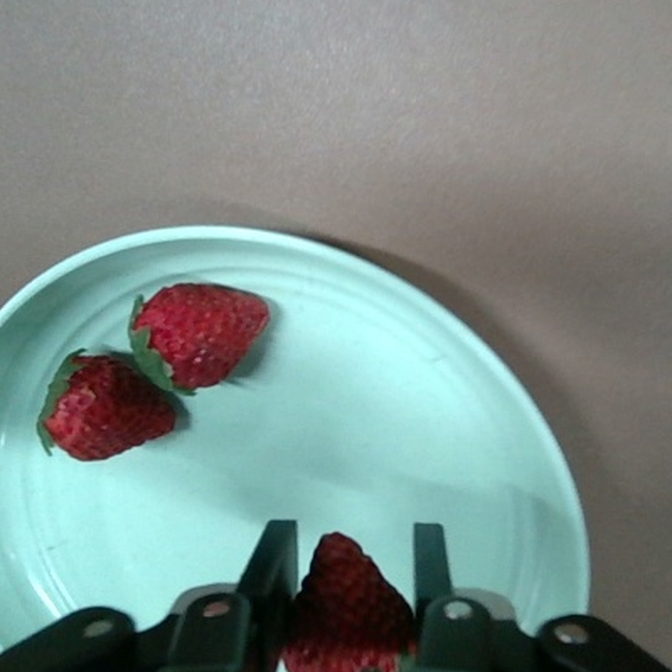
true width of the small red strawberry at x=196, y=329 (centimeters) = 3.3
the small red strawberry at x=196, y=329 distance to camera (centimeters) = 17.3
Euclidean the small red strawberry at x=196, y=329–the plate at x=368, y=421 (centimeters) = 5.8
